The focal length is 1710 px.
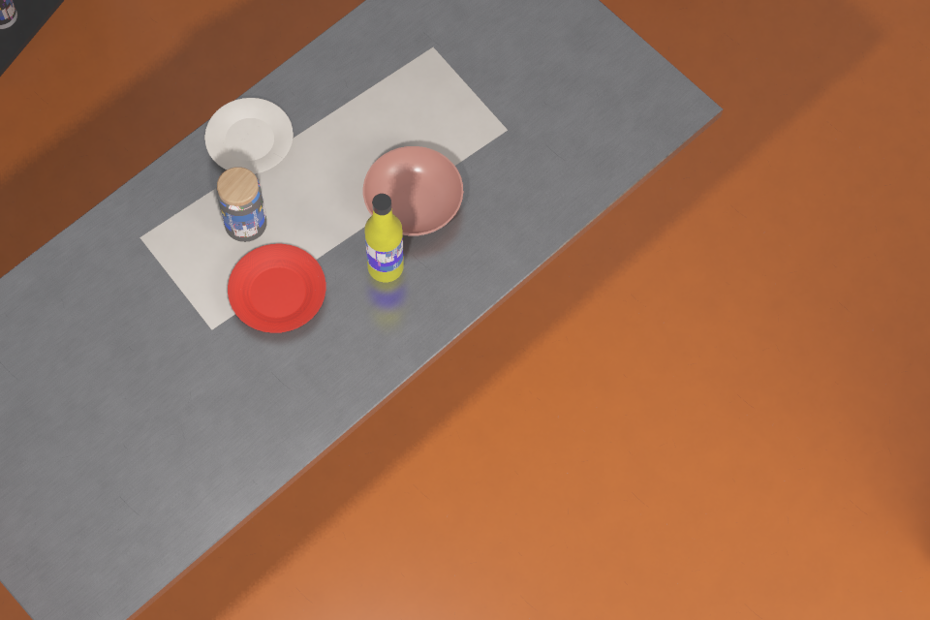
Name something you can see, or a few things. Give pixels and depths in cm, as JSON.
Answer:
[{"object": "jar", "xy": [241, 204], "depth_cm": 275.3}]

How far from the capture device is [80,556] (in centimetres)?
265.0

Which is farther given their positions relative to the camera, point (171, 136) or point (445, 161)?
point (171, 136)

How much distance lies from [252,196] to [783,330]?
1291 millimetres

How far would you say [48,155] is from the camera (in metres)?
3.67

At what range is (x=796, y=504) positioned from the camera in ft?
11.11

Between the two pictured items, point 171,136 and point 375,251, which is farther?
point 171,136

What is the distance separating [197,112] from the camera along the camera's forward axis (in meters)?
3.72

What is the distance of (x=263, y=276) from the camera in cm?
284.4

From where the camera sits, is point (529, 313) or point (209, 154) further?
point (529, 313)

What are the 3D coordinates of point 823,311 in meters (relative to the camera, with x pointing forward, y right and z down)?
(3.557, 0.745, 0.003)

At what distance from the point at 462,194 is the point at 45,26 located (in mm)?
1390

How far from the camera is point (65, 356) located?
2785 mm

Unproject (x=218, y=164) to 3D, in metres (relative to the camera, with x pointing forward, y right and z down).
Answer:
(2.915, -0.419, -0.248)

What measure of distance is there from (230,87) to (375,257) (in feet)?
3.69

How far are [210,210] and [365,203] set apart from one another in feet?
0.88

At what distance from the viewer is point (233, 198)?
274.7cm

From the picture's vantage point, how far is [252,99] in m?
2.97
